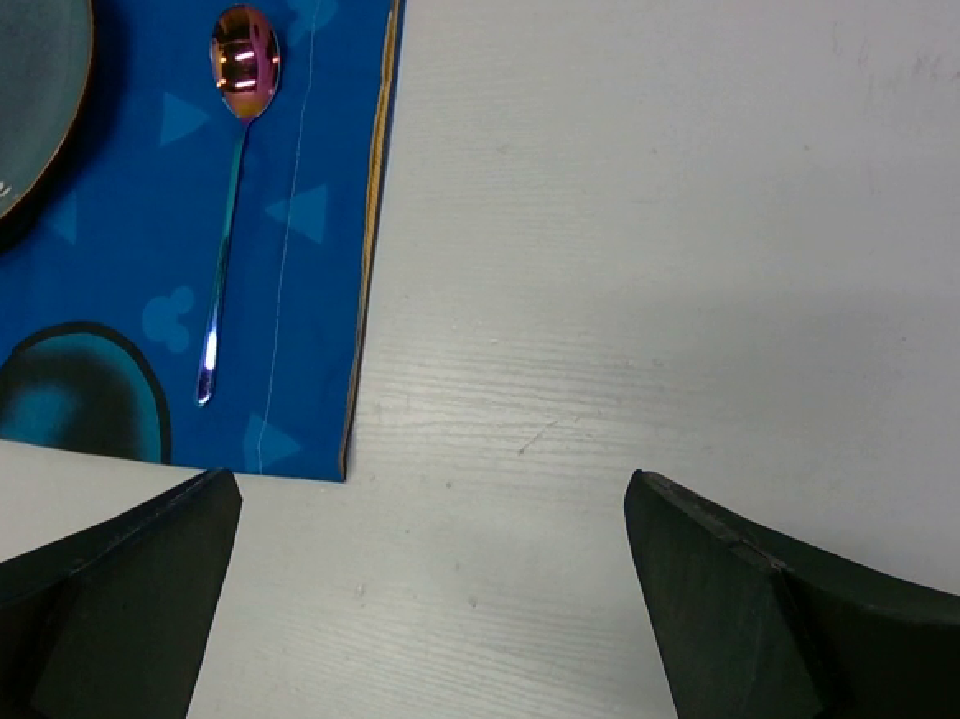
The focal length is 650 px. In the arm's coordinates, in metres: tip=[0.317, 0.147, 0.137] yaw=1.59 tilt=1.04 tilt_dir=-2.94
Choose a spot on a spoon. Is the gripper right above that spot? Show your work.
Spoon: at (246, 66)
Going straight down, the gripper lands at: (526, 488)
Error right in the image ≈ -0.134 m
Error up in the image ≈ 0.215 m
Image right, in the arm's axes = (cos(yaw), sin(yaw)) = (cos(1.59), sin(1.59)) = (-0.019, 1.000)
Image up, in the arm's axes = (-sin(yaw), cos(yaw)) = (-1.000, -0.019)
Move = error right × image right + error up × image up = -0.134 × (-0.019, 1.000) + 0.215 × (-1.000, -0.019) = (-0.212, -0.138) m
New position = tip + move = (0.317, 0.147) + (-0.212, -0.138) = (0.105, 0.009) m
Distance to move = √((-0.212)² + (-0.138)²) = 0.253 m
Lined up (within 0.02 m)? 0.253 ≥ 0.02, so no
